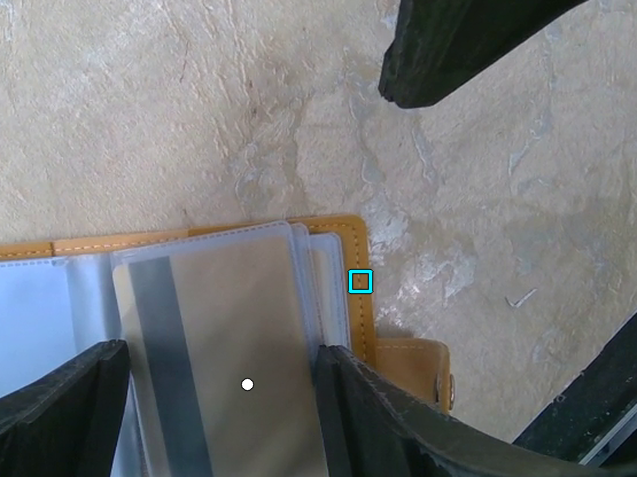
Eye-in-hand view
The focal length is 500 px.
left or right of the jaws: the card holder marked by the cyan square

right

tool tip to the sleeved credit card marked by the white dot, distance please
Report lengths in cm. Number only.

1.3

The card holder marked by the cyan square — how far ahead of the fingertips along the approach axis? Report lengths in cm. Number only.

2.7

